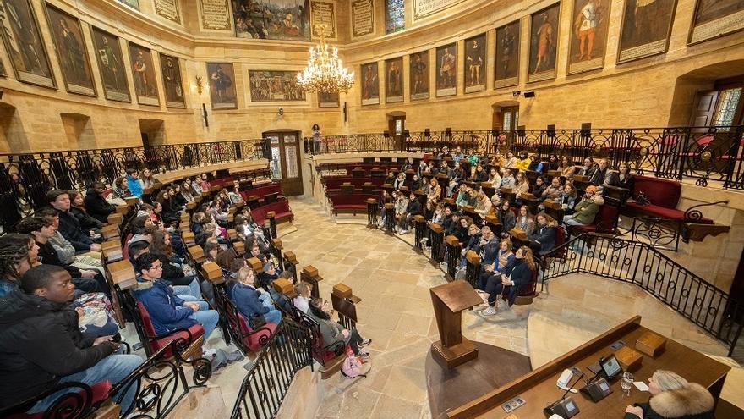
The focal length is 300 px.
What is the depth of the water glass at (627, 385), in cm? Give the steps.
Edge pixels: (630, 373), (623, 395)
Actual span ≈ 22.0 cm
Span in the image = sqrt((630 - 623)^2 + (395 - 373)^2) = 23 px
Depth = focal length * actual span / span in the image = 300 * 22.0 / 23 = 287.0 cm
